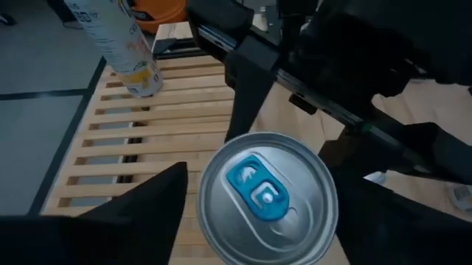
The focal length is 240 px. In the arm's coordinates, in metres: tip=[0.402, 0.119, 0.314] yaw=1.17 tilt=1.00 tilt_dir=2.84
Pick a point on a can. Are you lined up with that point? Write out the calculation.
Can: at (268, 199)
Spot straight below the gripper: (259, 176)
Offset right in the picture ≈ 0.003 m
Offset up in the picture ≈ -0.018 m
Picture right, in the arm's axes = (cos(yaw), sin(yaw)) = (cos(1.17), sin(1.17)) = (0.390, 0.921)
Picture up, in the arm's axes = (-sin(yaw), cos(yaw)) = (-0.921, 0.390)
Move = offset right × picture right + offset up × picture up = 0.003 × (0.390, 0.921) + (-0.018) × (-0.921, 0.390) = (0.018, -0.004) m
Target = tip + move = (0.402, 0.119) + (0.018, -0.004) = (0.420, 0.115) m
Distance to move = √(0.018² + (-0.004)²) = 0.018 m
Lined up (within 0.02 m)? 0.018 < 0.02, so yes
